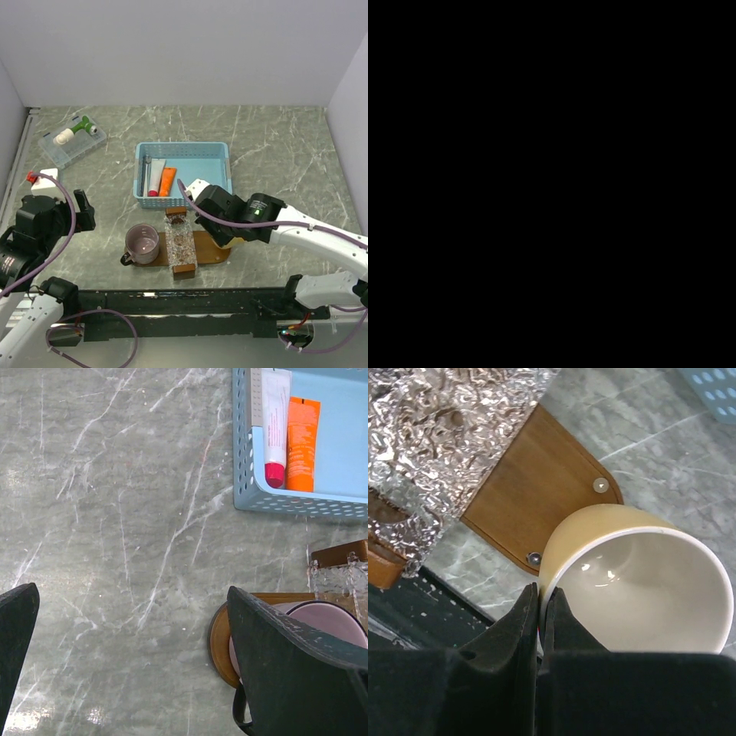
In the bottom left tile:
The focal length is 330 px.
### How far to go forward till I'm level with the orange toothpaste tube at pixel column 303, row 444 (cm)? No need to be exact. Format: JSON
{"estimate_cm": 26}

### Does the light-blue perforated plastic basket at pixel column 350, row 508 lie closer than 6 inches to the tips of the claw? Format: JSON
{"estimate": false}

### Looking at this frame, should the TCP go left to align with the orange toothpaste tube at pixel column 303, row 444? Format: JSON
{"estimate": false}

